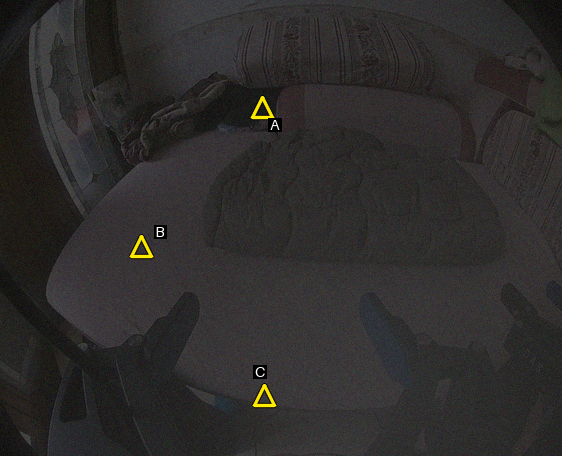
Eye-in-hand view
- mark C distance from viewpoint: 0.201 m
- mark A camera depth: 0.760 m
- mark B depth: 0.361 m
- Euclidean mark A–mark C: 0.898 m
